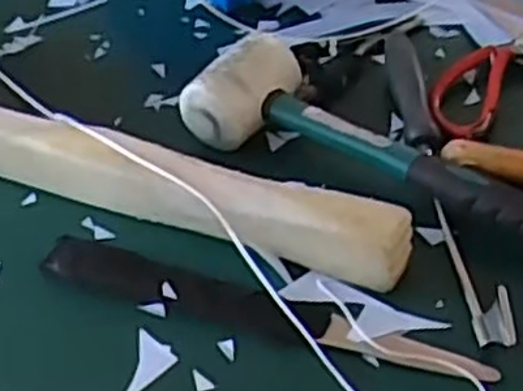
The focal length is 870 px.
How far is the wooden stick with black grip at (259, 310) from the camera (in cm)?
44.3
